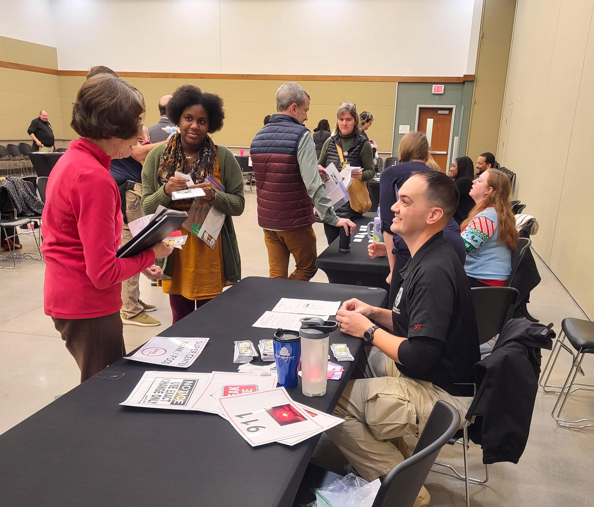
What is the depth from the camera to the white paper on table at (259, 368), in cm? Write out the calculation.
Edges: (238, 368), (276, 368)
True size across the view ~ 11.7 cm
Size in the image = 276 - 238 = 38 px
Focal length ~ 450 px
Depth = focal length * true size / size in the image = 450 * 11.7 / 38 = 138.6 cm
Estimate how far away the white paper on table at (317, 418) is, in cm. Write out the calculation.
Edges: (293, 402), (344, 421)
True size across the view ~ 13.4 cm
Size in the image = sqrt((344 - 293)**2 + (421 - 402)**2) = 54 px
Depth = focal length * true size / size in the image = 450 * 13.4 / 54 = 111.7 cm
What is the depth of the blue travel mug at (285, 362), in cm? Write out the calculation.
Edges: (286, 329), (288, 388)
True size across the view ~ 16.4 cm
Size in the image = sqrt((288 - 286)**2 + (388 - 329)**2) = 59 px
Depth = focal length * true size / size in the image = 450 * 16.4 / 59 = 125.1 cm
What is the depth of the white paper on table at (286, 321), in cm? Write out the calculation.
Edges: (252, 326), (328, 315)
True size across the view ~ 29.8 cm
Size in the image = sqrt((328 - 252)**2 + (326 - 315)**2) = 77 px
Depth = focal length * true size / size in the image = 450 * 29.8 / 77 = 174.2 cm
